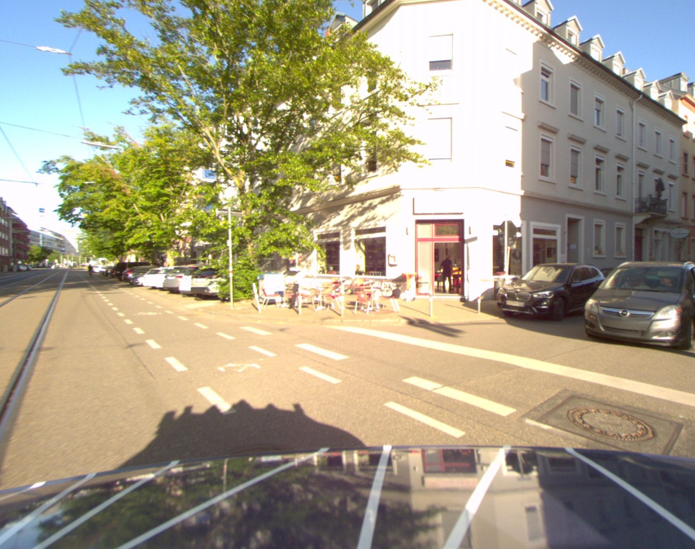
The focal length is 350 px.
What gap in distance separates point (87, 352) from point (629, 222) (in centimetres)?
2560

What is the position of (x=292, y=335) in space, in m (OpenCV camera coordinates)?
(-1.31, 1.50, 9.02)

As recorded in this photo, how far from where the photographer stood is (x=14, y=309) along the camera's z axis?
1471 cm

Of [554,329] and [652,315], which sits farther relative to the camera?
[554,329]

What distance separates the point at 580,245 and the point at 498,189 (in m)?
7.64

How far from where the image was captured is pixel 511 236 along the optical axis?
36.7 ft

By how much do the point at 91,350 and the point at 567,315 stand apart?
11426mm

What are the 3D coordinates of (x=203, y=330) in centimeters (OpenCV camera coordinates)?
(-377, 148, 999)

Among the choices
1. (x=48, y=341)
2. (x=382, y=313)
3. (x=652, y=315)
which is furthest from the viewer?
(x=382, y=313)

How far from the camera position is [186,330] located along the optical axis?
10002 millimetres

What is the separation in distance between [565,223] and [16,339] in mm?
19795

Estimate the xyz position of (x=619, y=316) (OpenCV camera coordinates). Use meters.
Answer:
(5.12, 0.79, 6.10)

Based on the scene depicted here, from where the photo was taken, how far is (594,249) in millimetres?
17613

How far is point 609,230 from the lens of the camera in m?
18.3

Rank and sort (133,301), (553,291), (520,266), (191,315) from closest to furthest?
(553,291) → (191,315) → (520,266) → (133,301)

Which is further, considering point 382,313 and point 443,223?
point 443,223

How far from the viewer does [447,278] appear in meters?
15.8

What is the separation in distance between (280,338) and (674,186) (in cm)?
3015

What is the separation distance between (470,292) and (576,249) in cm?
877

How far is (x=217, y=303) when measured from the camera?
16165 millimetres

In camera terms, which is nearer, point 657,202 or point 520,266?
point 520,266

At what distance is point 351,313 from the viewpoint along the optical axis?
11289 millimetres

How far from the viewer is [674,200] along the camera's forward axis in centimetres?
2329
